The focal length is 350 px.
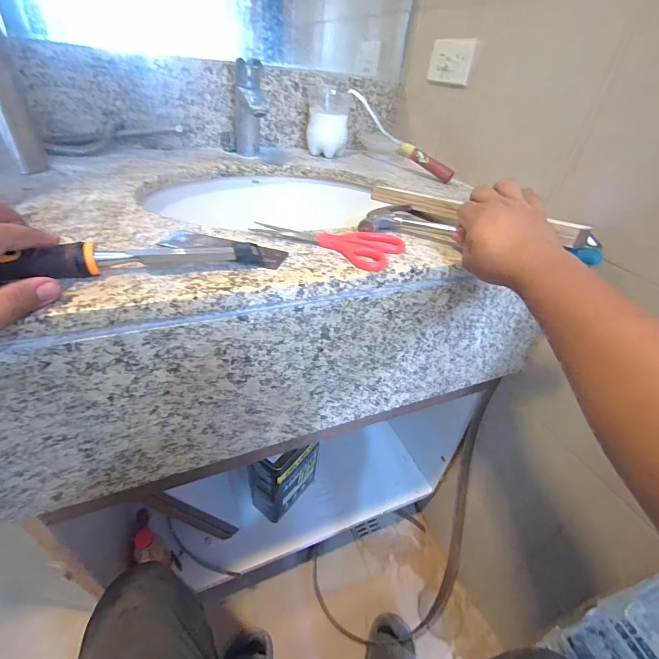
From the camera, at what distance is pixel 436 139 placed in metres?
0.80

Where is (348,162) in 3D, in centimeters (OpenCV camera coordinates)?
(4.3, -37.1, 77.0)

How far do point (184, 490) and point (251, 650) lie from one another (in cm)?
36.6

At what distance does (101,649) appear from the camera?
419 mm

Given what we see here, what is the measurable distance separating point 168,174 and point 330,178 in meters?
0.30

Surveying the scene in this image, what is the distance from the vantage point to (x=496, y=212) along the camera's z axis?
1.137 ft

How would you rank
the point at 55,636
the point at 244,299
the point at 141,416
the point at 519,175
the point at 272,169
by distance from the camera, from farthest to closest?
the point at 55,636, the point at 272,169, the point at 519,175, the point at 141,416, the point at 244,299

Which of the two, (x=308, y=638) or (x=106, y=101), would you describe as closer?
(x=106, y=101)

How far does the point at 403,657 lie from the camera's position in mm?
766

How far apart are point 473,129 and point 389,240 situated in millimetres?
488

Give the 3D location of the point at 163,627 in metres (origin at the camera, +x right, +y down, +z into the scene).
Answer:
(-0.206, 0.370, 0.429)

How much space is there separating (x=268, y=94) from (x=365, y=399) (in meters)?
0.66

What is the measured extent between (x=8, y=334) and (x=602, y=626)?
29.11 inches

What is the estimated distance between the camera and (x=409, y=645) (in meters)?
0.78

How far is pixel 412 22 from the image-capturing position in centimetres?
75.8

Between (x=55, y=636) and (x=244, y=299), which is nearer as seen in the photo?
(x=244, y=299)

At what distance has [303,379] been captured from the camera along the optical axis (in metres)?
0.42

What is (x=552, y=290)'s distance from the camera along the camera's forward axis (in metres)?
0.29

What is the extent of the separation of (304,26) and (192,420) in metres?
1.62

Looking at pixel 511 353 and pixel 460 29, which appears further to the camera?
pixel 460 29

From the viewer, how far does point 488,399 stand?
2.412 feet

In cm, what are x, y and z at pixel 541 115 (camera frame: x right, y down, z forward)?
(35.1, -35.4, 57.3)

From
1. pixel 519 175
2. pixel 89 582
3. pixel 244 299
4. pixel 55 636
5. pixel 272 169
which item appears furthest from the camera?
pixel 55 636
